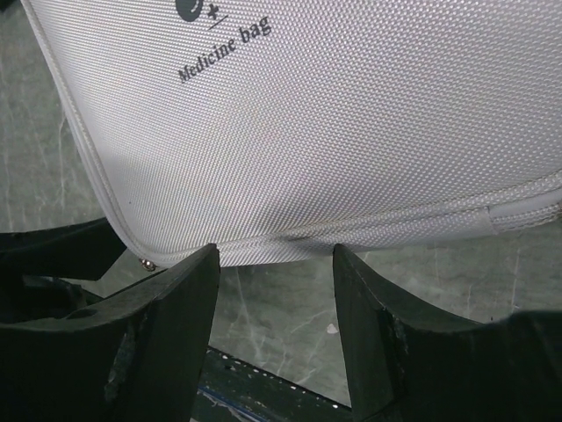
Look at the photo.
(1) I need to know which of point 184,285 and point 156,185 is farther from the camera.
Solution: point 156,185
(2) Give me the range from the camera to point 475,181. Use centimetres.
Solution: 11.3
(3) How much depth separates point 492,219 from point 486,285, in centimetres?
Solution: 9.0
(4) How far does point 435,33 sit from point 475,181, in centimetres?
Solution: 4.8
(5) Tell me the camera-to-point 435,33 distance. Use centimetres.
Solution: 10.5
